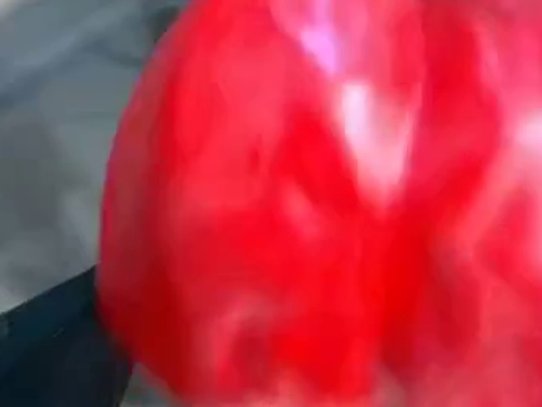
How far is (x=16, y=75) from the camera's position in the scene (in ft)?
0.490

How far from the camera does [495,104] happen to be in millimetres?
62

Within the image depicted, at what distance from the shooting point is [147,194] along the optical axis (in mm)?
72

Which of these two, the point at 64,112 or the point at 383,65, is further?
the point at 64,112

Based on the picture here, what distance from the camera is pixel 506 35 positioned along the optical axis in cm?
6.4

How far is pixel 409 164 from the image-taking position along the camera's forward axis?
2.58 inches

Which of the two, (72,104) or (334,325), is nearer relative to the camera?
(334,325)

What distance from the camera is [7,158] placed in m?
0.161

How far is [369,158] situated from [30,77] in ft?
0.395

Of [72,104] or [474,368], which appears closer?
[474,368]

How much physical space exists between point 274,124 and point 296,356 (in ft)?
0.104

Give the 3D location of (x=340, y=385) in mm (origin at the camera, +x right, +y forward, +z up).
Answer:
(10, 72, -25)

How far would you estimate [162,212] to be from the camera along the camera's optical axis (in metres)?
0.070

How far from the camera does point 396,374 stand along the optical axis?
7.1cm

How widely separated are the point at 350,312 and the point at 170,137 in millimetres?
33

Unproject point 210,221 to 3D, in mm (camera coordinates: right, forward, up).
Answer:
(-8, 68, -2)

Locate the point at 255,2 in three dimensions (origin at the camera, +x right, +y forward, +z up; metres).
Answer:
(-0.002, 0.065, 0.026)

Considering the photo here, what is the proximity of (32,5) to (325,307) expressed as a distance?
120 mm

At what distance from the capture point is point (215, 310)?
0.071 metres

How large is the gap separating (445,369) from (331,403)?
0.65 inches
